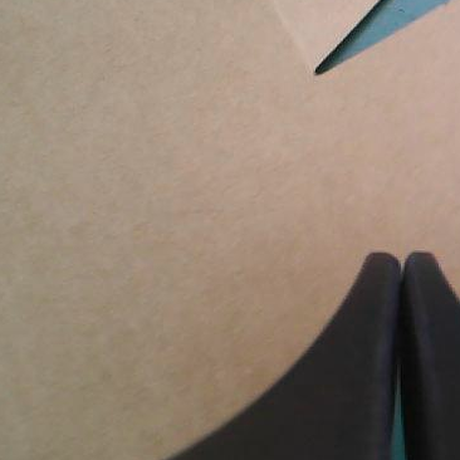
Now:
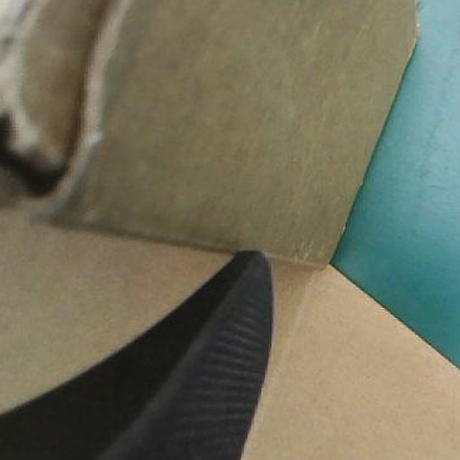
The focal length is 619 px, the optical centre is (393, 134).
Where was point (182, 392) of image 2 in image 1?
on the gripper
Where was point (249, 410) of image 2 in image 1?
on the gripper
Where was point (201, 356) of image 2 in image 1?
on the gripper
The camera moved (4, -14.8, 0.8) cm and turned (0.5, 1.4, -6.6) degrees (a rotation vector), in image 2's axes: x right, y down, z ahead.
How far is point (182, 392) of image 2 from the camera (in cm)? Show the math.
In image 1: it moves with the camera, so can't triangulate
Depth by eye ≈ 7.6 cm
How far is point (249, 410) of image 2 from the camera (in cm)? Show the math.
In image 1: it moves with the camera, so can't triangulate
Depth by eye ≈ 10.8 cm
